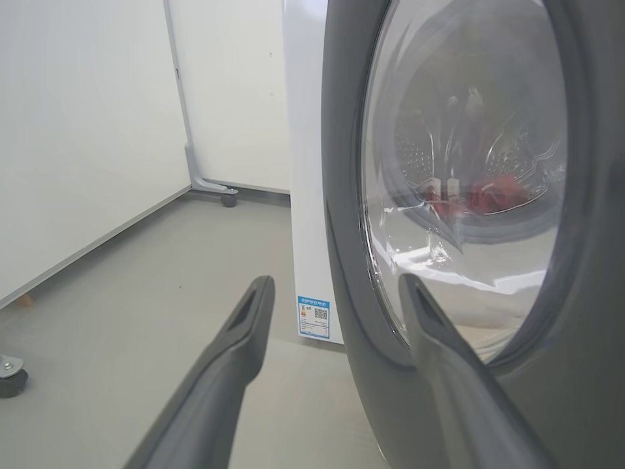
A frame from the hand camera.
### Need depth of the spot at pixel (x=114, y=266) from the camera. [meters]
0.781 meters.

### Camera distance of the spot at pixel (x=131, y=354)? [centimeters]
58.5 centimeters.

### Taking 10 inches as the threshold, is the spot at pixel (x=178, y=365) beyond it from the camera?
Yep.

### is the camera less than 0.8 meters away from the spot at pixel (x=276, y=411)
Yep.

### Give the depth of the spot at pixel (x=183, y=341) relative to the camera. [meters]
0.627 meters.

